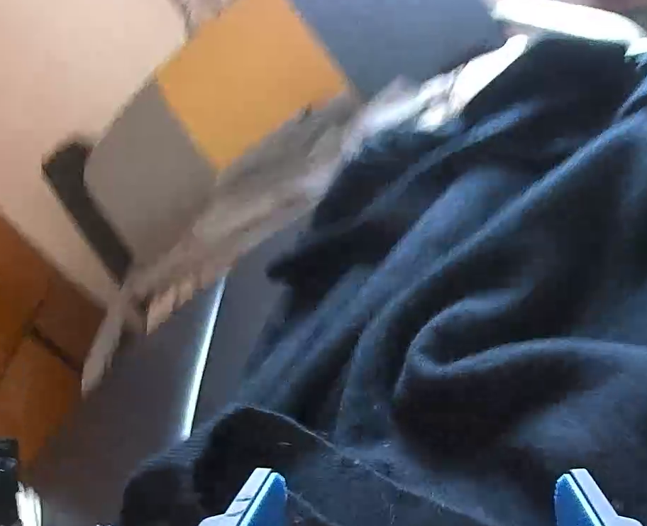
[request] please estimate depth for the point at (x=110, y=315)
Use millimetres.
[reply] Around 1066 millimetres.
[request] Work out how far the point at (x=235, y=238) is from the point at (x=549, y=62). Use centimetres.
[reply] Close to 69.1 centimetres.
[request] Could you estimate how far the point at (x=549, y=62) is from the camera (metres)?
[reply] Looks like 0.275 metres.
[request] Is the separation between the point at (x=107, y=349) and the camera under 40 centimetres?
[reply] no
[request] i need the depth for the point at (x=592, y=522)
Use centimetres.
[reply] About 6.8 centimetres.
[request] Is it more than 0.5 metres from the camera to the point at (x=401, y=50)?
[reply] yes
